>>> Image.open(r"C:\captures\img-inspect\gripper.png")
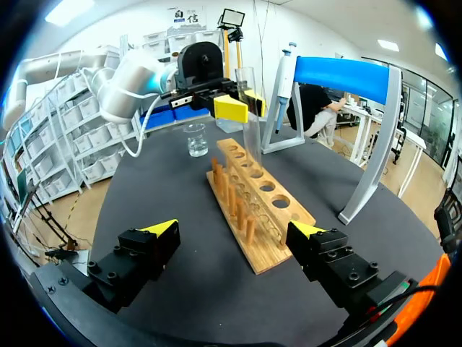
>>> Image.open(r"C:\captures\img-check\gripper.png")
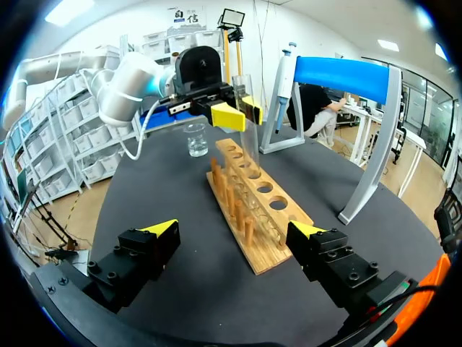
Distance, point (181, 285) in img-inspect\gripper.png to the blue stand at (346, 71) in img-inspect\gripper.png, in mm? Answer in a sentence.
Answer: The distance is about 427mm.
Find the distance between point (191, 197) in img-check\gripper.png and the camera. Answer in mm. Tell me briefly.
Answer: About 302mm.
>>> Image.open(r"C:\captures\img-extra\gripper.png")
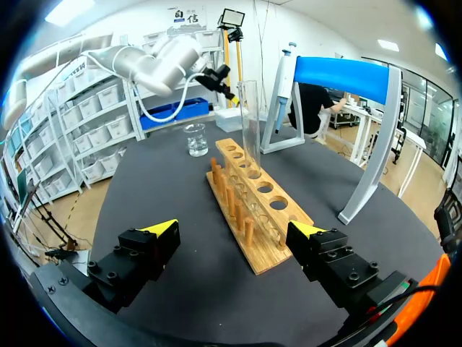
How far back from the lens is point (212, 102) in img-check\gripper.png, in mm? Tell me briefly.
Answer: About 168mm.
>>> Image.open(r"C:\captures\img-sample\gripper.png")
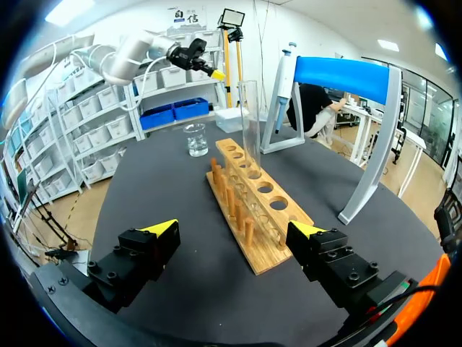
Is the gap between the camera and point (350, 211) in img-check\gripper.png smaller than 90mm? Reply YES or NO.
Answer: NO.
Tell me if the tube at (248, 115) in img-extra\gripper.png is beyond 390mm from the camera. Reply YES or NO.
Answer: NO.
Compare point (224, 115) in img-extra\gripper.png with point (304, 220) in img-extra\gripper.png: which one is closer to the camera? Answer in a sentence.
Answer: Point (304, 220) in img-extra\gripper.png is nearer the lens.
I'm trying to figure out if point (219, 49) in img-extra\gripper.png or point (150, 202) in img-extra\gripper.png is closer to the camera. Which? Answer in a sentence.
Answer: Point (150, 202) in img-extra\gripper.png is closer to the camera.
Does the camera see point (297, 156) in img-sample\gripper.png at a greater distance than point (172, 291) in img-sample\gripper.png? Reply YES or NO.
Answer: YES.
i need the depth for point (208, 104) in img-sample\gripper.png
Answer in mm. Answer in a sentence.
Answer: It's 1694mm away.
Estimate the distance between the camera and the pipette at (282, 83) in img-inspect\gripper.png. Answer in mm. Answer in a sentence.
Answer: I'd say 289mm.
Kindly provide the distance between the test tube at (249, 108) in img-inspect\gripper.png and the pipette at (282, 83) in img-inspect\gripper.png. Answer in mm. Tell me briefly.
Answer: Around 200mm.
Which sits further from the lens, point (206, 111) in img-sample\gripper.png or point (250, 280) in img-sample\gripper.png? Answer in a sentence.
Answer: That's point (206, 111) in img-sample\gripper.png.
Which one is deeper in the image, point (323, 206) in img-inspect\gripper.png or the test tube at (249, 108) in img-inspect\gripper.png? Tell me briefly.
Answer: Looks like point (323, 206) in img-inspect\gripper.png.
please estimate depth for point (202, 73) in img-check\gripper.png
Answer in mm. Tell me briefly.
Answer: About 193mm from the camera.
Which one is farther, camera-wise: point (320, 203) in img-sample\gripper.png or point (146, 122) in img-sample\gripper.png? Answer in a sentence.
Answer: It would be point (146, 122) in img-sample\gripper.png.
